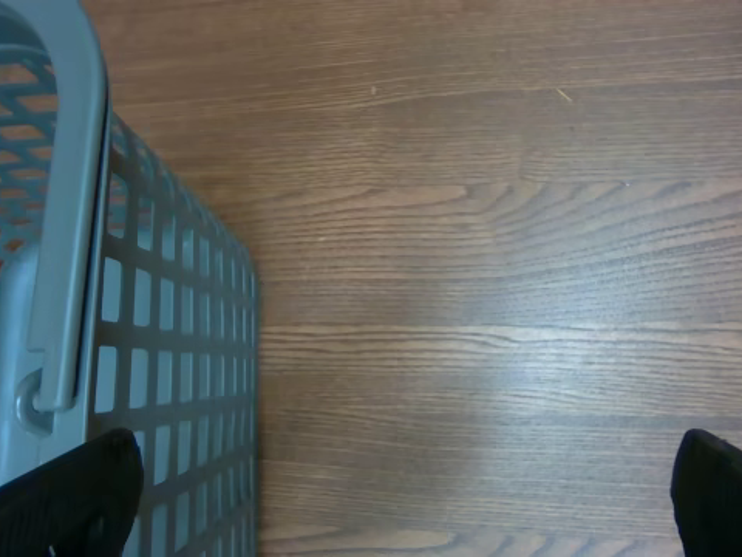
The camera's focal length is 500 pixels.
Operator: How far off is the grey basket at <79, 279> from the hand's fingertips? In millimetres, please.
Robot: ~122 millimetres
